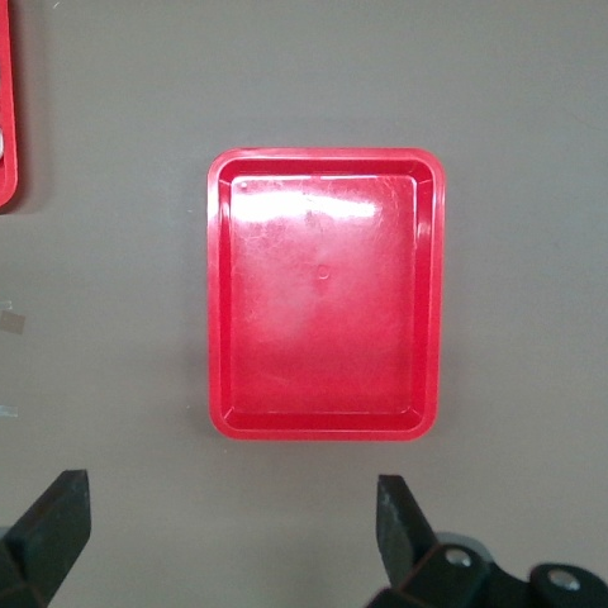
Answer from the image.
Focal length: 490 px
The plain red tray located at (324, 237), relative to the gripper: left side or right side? right
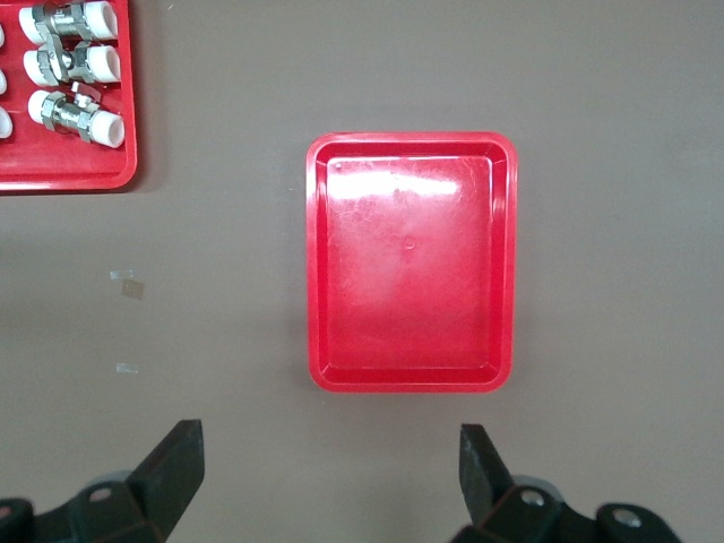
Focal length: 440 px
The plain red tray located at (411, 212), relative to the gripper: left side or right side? right
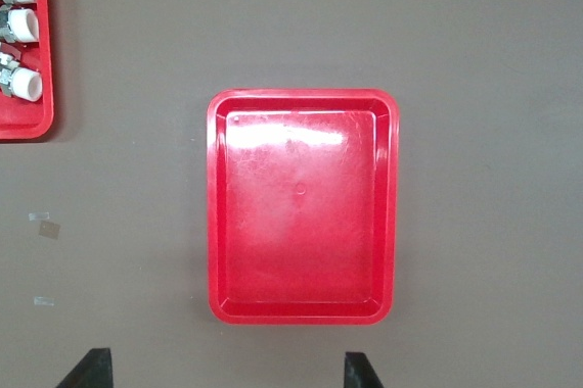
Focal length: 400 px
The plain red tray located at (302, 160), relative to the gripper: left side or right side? right
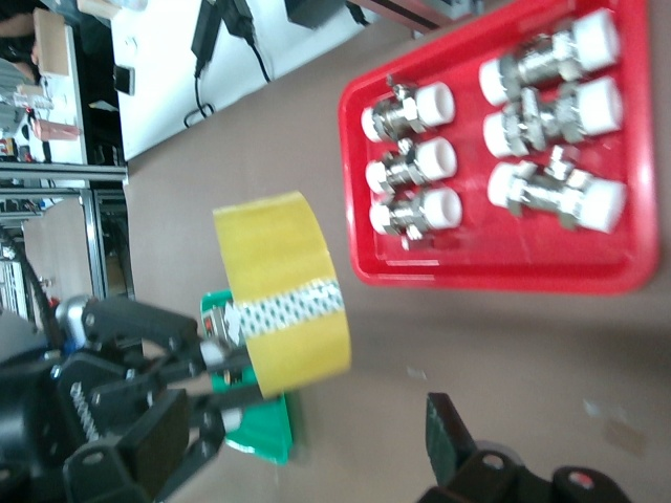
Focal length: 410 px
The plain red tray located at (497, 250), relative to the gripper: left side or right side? right
